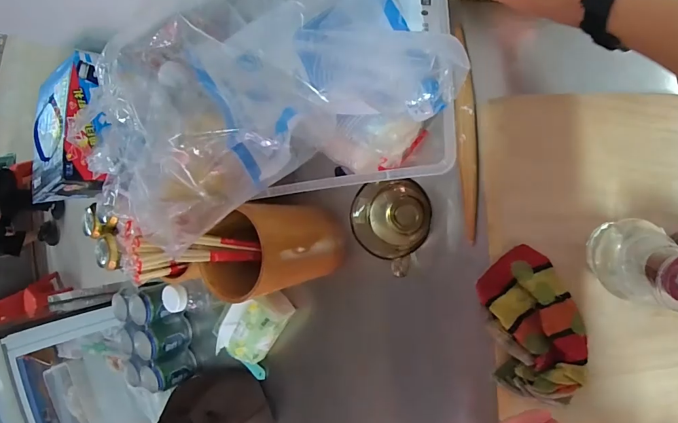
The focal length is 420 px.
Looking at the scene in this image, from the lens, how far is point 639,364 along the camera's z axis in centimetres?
41.9

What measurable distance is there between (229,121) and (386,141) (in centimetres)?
20.3

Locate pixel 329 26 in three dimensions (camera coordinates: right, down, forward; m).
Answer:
(-0.026, -0.238, 0.503)

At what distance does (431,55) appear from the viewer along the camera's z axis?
1.558ft

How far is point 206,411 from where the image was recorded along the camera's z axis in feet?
2.082

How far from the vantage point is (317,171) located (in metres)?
0.694

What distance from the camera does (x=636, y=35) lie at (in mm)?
217

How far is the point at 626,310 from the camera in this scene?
433 millimetres

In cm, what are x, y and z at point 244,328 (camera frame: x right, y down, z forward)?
(-16.0, 17.9, 64.7)

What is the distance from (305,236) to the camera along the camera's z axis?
22.14 inches

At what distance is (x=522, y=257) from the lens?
1.594 ft

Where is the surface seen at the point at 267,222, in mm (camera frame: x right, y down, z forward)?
(-88, 11, 506)

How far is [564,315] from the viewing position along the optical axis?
0.449 metres
